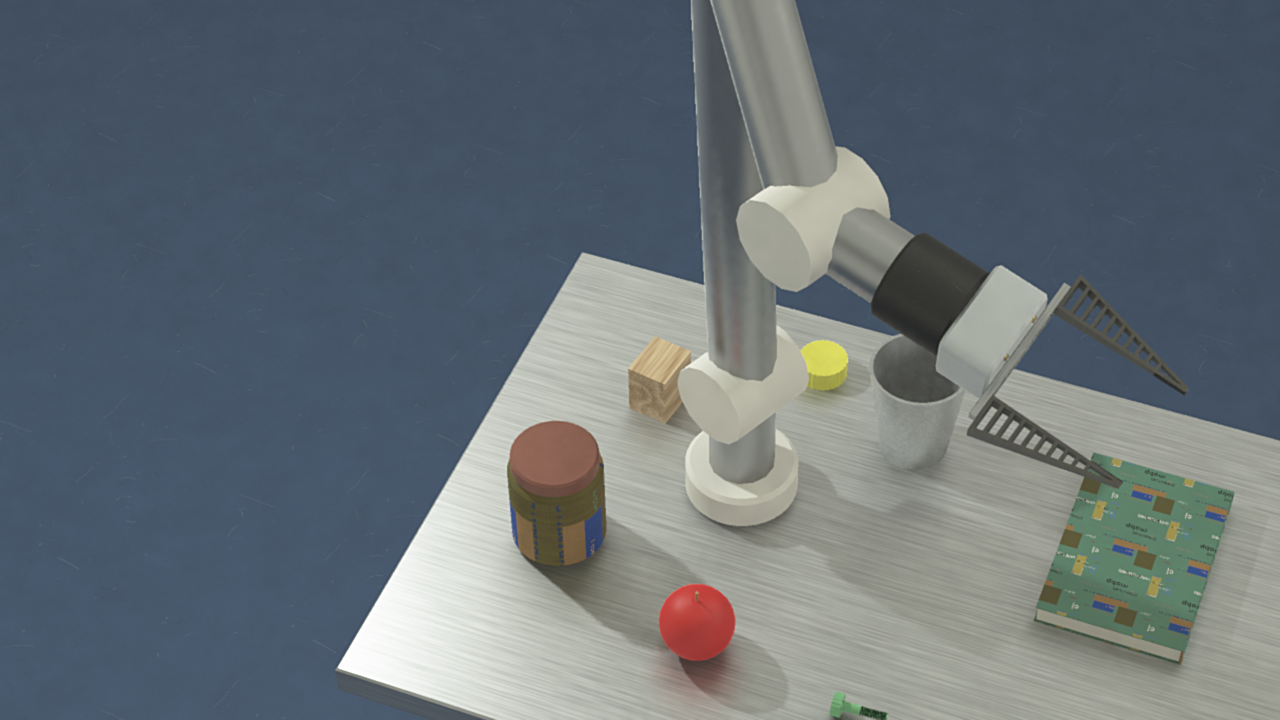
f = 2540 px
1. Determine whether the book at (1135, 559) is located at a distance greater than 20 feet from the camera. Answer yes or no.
No
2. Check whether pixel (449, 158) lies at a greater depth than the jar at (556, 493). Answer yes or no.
Yes
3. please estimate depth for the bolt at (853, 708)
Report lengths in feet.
Approximately 6.6 feet
